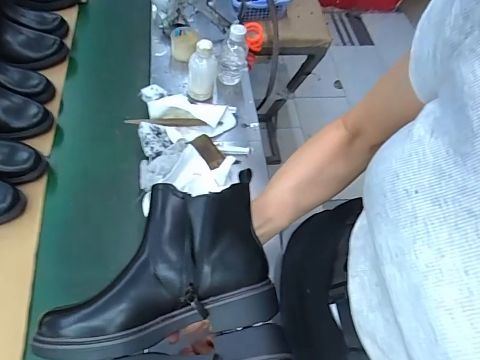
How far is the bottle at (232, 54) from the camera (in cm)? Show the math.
Edge pixels: (235, 23), (231, 85)
True size ≈ 13.6 cm
Size in pixels = √((235 − 231)² + (85 − 23)²) = 62 px
Focal length ≈ 350 px
Distance from the camera = focal length × true size ÷ size in pixels = 350 × 13.6 ÷ 62 = 76.8 cm
